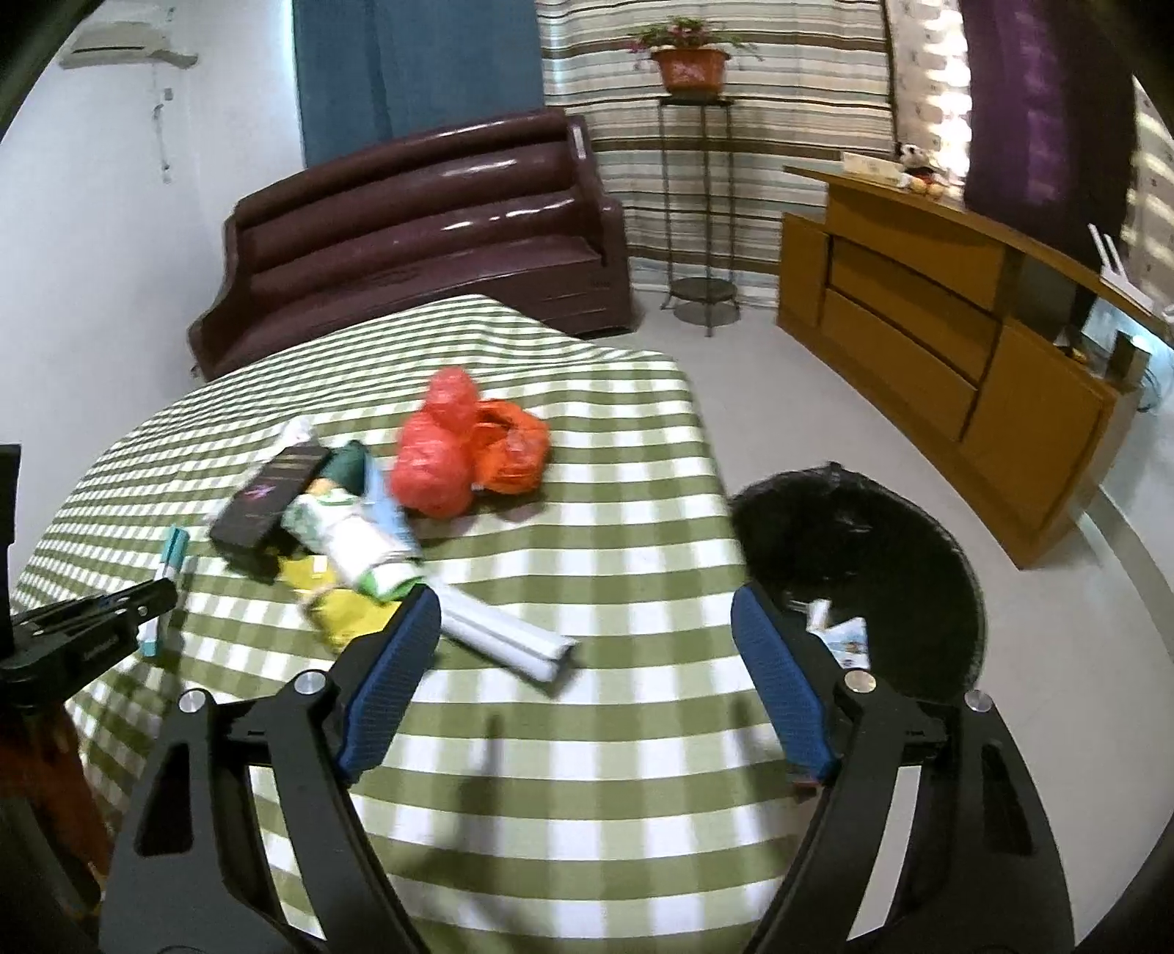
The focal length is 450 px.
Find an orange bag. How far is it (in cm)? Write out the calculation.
Position in the image: (507, 445)
Opposite edges: (468, 438), (545, 458)
Span in the image = sqrt((545 - 468)**2 + (458 - 438)**2) = 80 px
Physical span ~ 3.9 cm
Distance from the camera = focal length * physical span / span in the image = 450 * 3.9 / 80 = 21.9 cm
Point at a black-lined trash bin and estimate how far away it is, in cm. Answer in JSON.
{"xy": [833, 534], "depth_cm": 33.4}
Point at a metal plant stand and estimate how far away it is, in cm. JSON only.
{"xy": [706, 289], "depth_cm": 167.7}
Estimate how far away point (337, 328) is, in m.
1.411
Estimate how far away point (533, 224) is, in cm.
176.3
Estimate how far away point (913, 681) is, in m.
0.237
